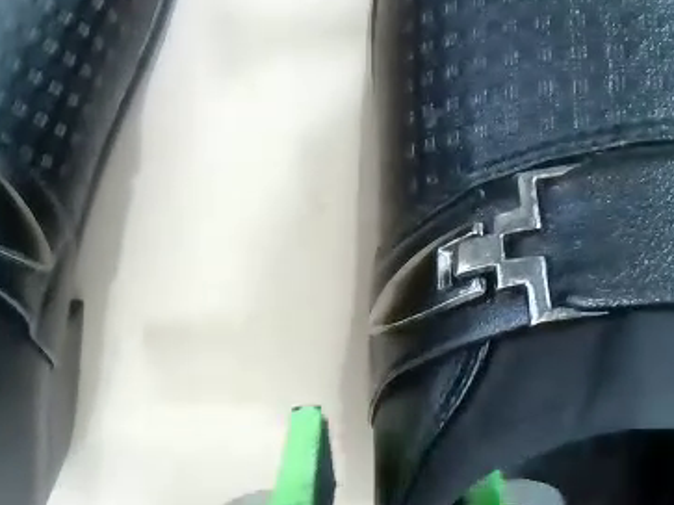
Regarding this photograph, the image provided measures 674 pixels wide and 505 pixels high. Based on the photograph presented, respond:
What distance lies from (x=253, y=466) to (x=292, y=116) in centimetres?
10.2

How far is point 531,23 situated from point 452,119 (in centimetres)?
2.1

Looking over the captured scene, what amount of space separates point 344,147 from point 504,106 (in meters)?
0.062

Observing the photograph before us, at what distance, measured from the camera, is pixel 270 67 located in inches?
6.08

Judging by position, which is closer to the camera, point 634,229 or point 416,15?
point 634,229

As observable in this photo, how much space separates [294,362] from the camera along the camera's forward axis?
180 millimetres

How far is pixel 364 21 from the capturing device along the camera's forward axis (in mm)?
150

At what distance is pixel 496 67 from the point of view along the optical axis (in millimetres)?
106

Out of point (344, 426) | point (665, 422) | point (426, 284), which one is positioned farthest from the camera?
point (344, 426)

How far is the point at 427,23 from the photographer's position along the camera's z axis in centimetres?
11.9

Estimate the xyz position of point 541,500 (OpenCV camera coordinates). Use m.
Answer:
(0.035, 0.043, 0.108)

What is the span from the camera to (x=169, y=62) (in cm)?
15.4

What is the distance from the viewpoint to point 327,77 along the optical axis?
0.155 metres

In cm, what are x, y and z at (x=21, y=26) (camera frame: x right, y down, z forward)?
(-5.4, -3.9, 10.1)

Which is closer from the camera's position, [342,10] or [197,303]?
[342,10]

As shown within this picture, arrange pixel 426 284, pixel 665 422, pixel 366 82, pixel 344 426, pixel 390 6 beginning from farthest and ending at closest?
pixel 344 426
pixel 366 82
pixel 390 6
pixel 426 284
pixel 665 422

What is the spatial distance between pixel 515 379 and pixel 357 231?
0.083 metres

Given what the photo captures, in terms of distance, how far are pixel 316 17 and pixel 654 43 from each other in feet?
0.267

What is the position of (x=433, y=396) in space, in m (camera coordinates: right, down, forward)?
(0.014, 0.022, 0.099)

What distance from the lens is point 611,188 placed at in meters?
0.089

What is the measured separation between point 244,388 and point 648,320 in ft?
0.410

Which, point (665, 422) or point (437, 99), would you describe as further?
point (437, 99)

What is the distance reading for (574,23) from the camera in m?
0.099
